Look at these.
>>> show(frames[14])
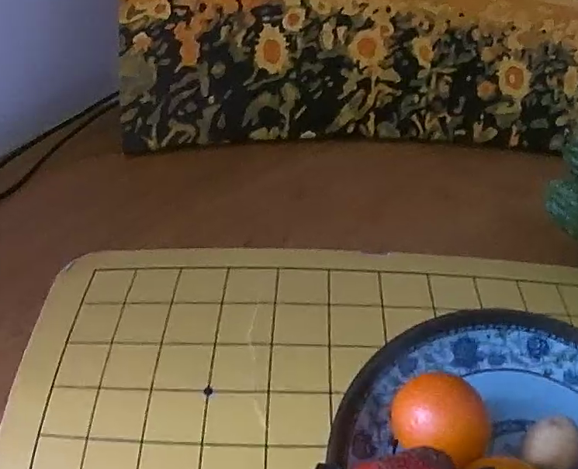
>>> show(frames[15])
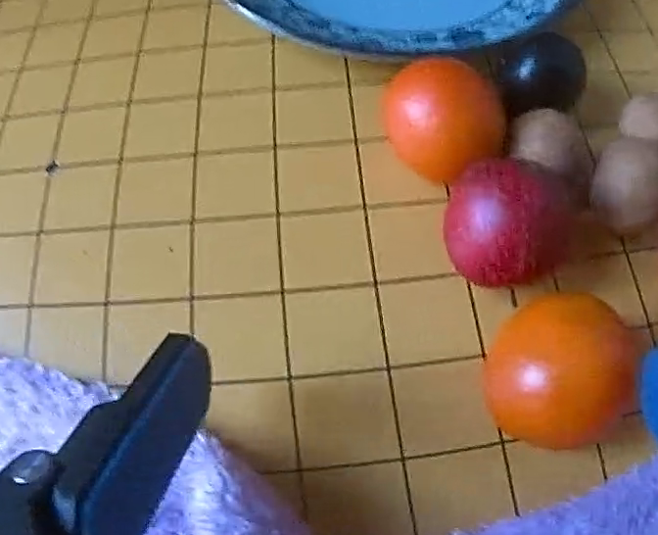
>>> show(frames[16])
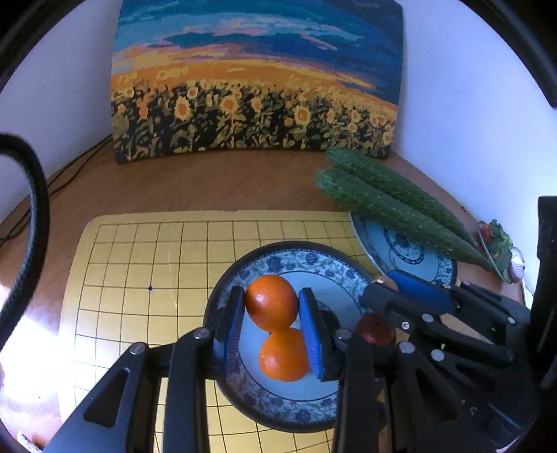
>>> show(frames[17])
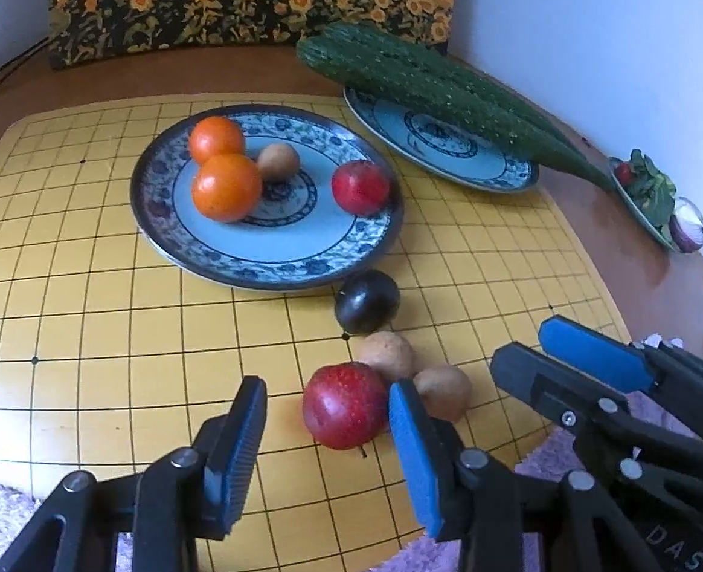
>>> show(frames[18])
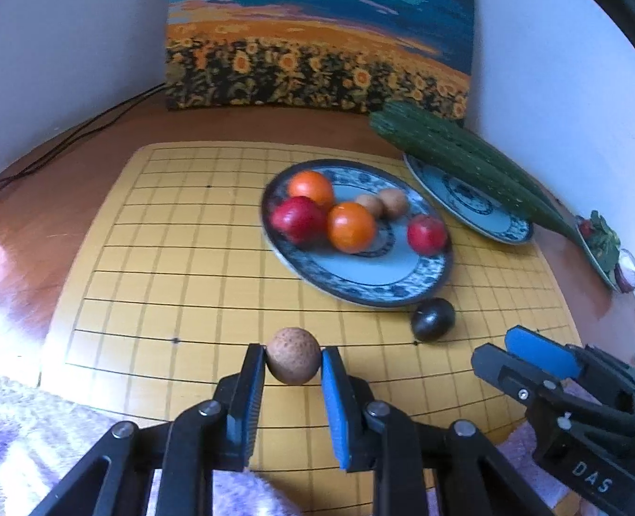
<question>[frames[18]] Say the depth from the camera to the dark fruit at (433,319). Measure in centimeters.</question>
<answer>15.3</answer>
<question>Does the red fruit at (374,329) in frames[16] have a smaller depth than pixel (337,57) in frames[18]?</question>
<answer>Yep</answer>
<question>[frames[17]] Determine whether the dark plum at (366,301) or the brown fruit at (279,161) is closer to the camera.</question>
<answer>dark plum</answer>
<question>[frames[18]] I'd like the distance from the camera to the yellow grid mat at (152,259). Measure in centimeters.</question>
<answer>16.6</answer>
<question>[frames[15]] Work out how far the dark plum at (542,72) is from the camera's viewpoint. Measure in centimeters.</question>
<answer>15.2</answer>
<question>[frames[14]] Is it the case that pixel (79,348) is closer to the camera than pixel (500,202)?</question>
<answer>Yep</answer>
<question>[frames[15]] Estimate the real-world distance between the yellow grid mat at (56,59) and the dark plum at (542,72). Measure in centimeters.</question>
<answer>16.3</answer>
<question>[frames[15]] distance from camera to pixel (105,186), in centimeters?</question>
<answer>16.6</answer>
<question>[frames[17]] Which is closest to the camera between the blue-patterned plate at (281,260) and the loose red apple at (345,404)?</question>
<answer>loose red apple</answer>
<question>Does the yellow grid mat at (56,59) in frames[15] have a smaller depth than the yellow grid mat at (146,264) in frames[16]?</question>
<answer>Nope</answer>
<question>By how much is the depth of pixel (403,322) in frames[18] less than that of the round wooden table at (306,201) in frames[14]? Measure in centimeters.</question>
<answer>9.7</answer>
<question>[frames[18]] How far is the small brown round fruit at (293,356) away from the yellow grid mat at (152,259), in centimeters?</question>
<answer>12.1</answer>
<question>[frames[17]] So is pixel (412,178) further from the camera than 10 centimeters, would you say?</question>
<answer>Yep</answer>
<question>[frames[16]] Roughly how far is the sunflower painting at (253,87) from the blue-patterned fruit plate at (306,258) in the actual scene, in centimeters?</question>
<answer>23.3</answer>
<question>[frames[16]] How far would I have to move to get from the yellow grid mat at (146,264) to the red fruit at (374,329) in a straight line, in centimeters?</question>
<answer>18.3</answer>
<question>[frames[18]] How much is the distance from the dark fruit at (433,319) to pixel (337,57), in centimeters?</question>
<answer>36.9</answer>
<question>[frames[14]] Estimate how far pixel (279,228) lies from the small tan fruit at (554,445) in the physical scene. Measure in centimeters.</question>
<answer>17.1</answer>
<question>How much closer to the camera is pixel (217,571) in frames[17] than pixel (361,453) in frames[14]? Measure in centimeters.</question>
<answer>4.6</answer>
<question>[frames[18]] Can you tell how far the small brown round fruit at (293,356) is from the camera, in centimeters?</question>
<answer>10.6</answer>
